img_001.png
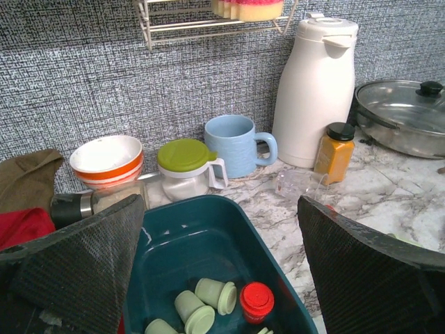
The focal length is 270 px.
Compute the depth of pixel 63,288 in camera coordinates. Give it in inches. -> About 3.1 inches
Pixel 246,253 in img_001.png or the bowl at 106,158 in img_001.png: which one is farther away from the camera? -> The bowl at 106,158 in img_001.png
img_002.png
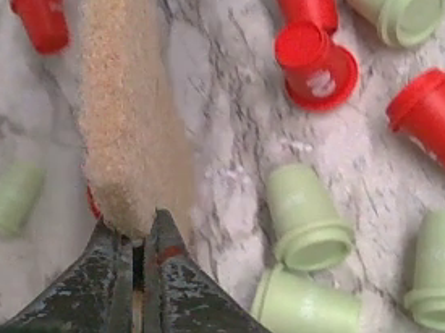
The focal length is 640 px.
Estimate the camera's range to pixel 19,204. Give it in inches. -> About 14.4 inches
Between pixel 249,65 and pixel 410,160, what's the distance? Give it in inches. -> About 4.0 inches
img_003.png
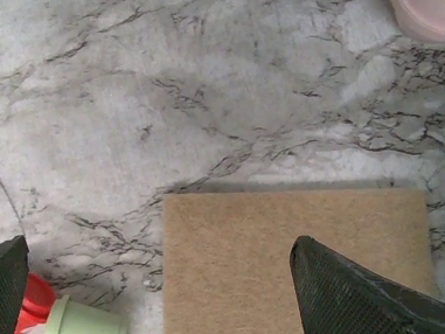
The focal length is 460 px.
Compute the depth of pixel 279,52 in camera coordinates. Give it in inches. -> About 12.0 inches
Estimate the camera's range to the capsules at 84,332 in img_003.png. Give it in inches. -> About 9.2 inches
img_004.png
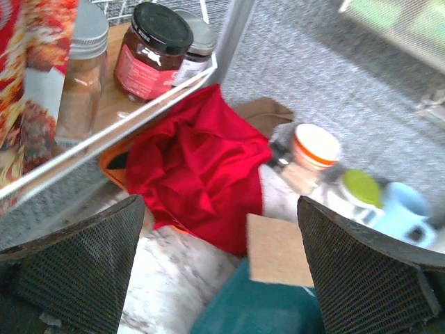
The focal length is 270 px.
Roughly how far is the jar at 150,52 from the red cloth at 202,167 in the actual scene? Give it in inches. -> About 9.5 inches
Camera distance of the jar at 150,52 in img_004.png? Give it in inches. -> About 9.4 inches
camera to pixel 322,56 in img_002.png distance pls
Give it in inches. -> About 11.4 inches
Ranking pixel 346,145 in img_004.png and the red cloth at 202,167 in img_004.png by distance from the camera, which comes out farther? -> Pixel 346,145 in img_004.png
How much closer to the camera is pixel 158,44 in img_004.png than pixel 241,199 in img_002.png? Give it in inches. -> 3.8 inches
